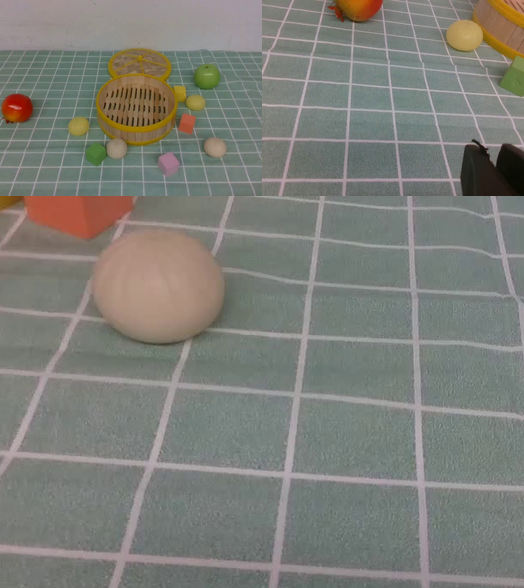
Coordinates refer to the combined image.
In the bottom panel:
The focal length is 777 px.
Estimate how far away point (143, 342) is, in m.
0.32
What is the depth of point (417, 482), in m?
0.27
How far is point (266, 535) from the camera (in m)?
0.25
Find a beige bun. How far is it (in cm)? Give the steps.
Pixel: (159, 287)
Edges: (92, 274), (224, 296)
Apparent span = √((224 - 92)² + (296 - 274)²) = 134 px
Real span ≈ 5.2 cm
Distance from the camera = focal length × real span / apparent span = 777 × 5.2 / 134 = 30.2 cm
